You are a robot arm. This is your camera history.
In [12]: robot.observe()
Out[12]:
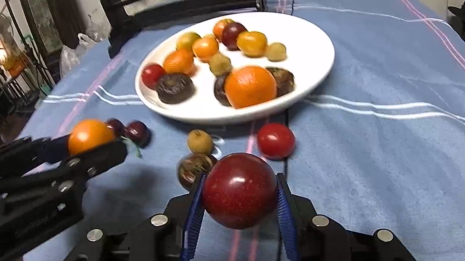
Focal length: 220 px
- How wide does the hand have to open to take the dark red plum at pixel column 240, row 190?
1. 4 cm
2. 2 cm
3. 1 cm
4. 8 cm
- 1
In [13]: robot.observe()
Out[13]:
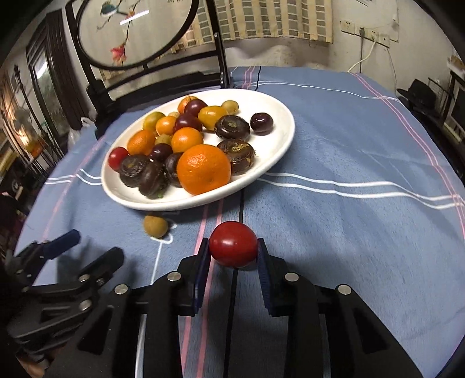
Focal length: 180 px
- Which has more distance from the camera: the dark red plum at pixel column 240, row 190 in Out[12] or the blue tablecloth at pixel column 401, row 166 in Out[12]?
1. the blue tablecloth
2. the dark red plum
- 1
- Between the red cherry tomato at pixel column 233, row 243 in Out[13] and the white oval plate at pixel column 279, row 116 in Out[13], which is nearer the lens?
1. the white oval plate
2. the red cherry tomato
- 2
